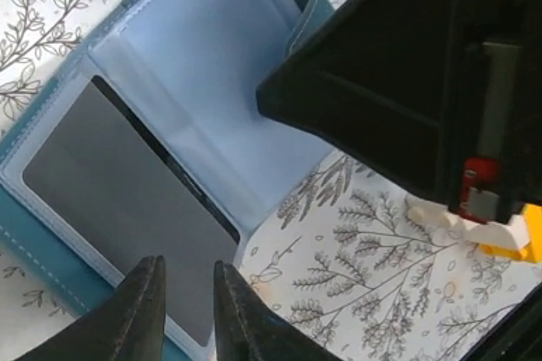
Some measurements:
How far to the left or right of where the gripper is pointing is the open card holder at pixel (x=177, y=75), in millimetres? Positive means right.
-4
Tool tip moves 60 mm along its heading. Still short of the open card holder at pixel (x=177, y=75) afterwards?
yep
